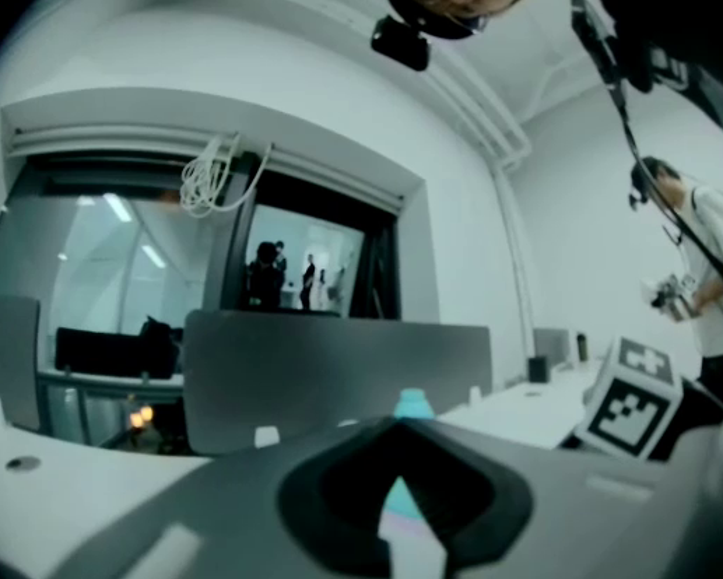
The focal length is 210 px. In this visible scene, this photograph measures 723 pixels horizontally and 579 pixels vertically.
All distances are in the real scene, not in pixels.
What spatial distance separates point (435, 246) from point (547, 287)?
1421 mm

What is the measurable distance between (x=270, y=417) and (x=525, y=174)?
2740 mm

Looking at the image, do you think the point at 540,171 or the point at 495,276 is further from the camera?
the point at 540,171

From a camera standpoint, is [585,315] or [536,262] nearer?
[585,315]

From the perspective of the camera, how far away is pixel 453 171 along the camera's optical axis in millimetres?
1236

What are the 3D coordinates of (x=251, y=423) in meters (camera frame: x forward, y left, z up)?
(0.300, 0.192, -0.215)

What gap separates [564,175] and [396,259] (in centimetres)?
195.1

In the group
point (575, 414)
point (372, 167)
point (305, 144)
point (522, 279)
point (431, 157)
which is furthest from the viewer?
point (522, 279)

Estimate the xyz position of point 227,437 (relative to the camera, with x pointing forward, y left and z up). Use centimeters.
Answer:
(27.8, 23.1, -23.2)

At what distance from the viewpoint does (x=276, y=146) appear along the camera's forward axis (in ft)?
2.631

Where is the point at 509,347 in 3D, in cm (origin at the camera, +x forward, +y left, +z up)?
(109.1, -92.4, -35.3)

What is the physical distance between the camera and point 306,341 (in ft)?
1.224

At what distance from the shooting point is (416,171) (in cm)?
96.9

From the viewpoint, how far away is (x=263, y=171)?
83.1 centimetres

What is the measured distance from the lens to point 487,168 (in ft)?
5.715

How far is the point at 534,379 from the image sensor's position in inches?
25.14

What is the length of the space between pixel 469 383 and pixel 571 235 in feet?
6.020

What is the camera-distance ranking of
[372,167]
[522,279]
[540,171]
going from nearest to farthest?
[372,167], [522,279], [540,171]

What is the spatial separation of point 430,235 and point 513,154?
1.680m

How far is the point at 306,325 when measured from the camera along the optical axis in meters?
0.380

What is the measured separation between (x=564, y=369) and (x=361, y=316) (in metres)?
1.217

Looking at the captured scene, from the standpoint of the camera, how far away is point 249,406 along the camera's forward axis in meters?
0.307

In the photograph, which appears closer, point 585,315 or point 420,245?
point 420,245
